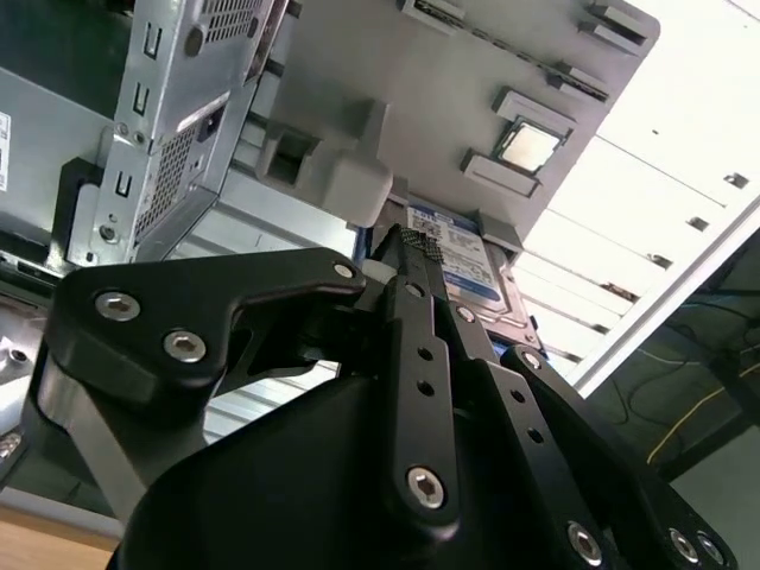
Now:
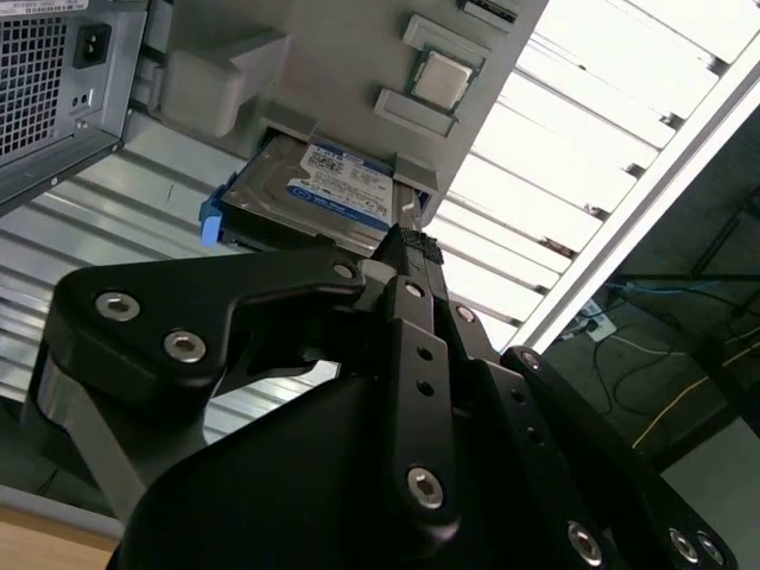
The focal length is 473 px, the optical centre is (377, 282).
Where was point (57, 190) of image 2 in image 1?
hidden
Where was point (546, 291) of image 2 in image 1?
[606, 330]
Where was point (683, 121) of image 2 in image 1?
[746, 181]
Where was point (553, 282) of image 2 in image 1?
[614, 322]
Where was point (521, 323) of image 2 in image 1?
[580, 359]
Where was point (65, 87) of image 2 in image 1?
[189, 159]
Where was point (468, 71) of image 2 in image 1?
[555, 140]
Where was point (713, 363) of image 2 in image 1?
[728, 373]
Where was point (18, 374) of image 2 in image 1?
hidden
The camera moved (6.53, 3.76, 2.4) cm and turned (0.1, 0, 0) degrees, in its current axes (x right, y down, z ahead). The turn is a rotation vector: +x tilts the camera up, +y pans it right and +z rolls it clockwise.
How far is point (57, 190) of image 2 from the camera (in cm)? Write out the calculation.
Same point in image 1: hidden, so can't triangulate
Depth by eye ~ 38.1 cm
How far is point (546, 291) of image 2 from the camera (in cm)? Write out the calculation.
Same point in image 1: (606, 330)
Lens distortion: small
Corrected for the turn = (606, 330) rotated by (-0.1, 0, 0) degrees = (606, 331)
Shift in x = 606 - 546 = 60 px
Pixels from centre = 606 - 377 = 229 px
Depth = (focal length * move right - pixels from centre * move ahead) / shift = (473 * 6.53 - 229 * 2.4) / 60 = (3088.69 - 549.6) / 60 = 2539.09 / 60 = 42.3 cm
